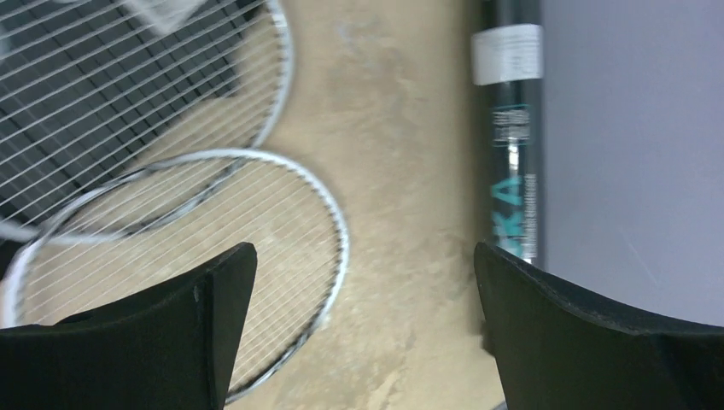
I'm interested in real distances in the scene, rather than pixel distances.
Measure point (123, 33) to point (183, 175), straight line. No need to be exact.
99 millimeters

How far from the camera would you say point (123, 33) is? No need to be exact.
242 millimeters

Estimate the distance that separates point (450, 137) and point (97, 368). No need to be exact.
347 millimeters

